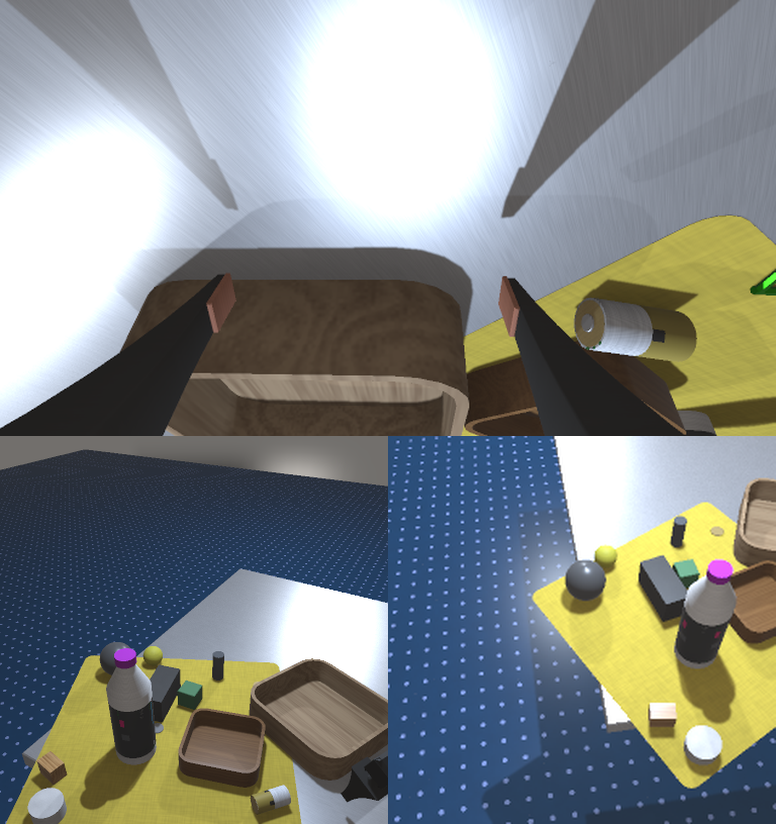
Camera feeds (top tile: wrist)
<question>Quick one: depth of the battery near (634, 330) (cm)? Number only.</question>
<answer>20.0</answer>
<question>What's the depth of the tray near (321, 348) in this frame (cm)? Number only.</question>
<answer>18.8</answer>
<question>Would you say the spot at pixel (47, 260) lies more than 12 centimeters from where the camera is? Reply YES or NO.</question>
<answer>YES</answer>
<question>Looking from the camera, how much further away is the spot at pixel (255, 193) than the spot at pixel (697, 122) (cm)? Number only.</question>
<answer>3.3</answer>
